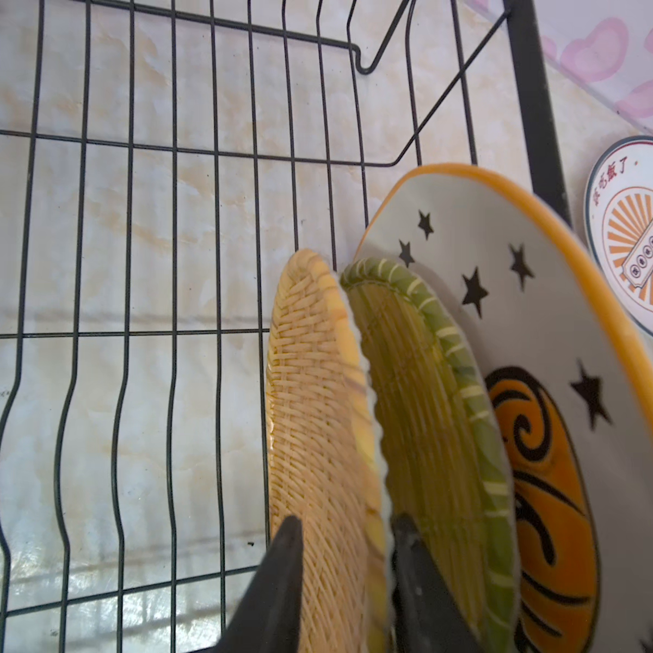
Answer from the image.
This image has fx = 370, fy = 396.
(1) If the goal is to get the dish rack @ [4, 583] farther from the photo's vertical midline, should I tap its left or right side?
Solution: right
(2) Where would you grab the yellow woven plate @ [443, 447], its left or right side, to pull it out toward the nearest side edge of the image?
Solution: right
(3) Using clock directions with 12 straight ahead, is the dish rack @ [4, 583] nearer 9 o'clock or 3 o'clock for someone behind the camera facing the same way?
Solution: 9 o'clock
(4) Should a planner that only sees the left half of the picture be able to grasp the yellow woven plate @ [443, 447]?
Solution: no
